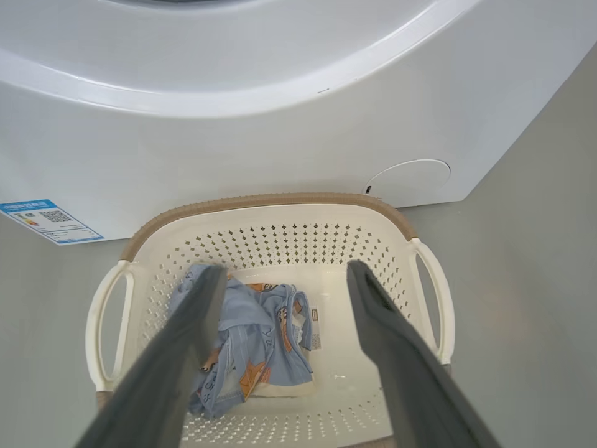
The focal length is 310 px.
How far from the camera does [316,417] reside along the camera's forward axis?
293 mm

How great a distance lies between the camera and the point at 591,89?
20.84 inches

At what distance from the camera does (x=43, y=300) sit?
0.385 metres

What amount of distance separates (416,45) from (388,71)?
2.5 centimetres

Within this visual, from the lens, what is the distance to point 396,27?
19.8 cm

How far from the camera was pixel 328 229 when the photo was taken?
0.335 m

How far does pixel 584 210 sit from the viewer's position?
0.416m

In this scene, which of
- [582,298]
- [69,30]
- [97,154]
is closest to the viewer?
[69,30]

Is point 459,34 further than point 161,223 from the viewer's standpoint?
No

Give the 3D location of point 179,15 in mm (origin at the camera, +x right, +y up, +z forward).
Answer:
(-74, 131, 181)

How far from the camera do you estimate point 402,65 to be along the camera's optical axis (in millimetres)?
218

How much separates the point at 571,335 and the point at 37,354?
643 millimetres

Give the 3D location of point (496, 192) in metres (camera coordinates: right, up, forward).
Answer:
(0.290, 0.045, 0.433)

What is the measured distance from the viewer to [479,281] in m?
0.376

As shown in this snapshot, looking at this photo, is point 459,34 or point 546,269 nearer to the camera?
point 459,34

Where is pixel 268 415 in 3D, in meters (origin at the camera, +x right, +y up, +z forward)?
(-0.030, -0.197, 0.308)

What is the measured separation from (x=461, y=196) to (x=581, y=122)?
0.294 metres

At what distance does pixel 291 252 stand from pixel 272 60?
0.219 m

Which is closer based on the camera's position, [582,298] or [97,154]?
[97,154]

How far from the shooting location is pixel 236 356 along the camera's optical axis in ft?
1.042

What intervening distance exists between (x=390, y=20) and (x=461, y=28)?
0.159 feet

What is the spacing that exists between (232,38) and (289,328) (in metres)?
0.282

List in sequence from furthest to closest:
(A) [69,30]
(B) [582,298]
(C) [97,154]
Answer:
1. (B) [582,298]
2. (C) [97,154]
3. (A) [69,30]
